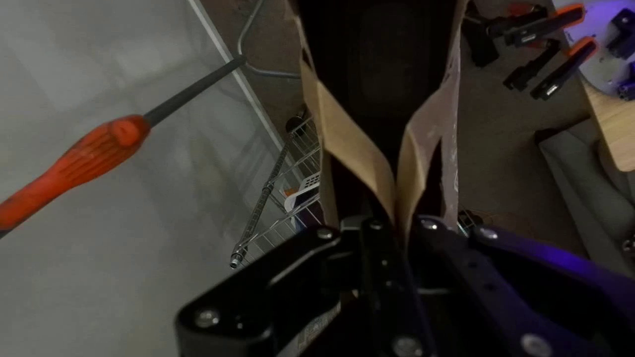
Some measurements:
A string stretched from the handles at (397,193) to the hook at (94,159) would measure 181 mm.
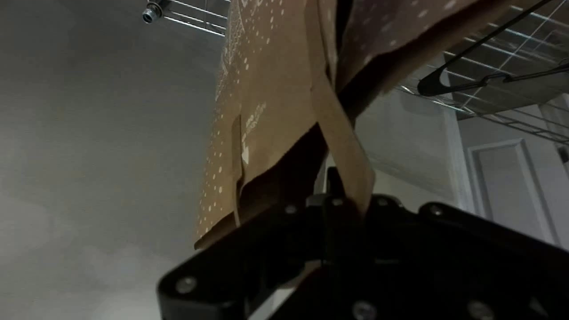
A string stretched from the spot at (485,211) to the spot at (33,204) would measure 1602 mm.
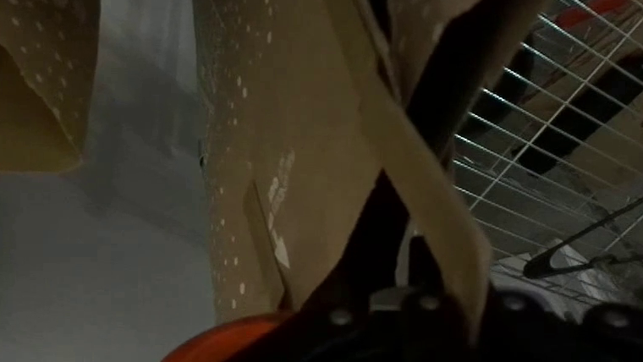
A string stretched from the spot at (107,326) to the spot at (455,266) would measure 528 mm.
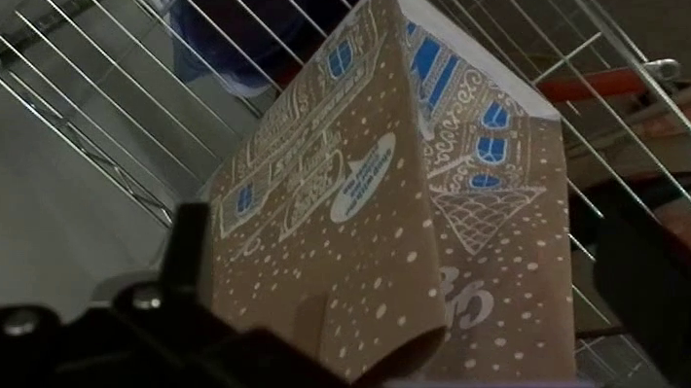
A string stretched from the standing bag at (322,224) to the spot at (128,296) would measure 260 mm.
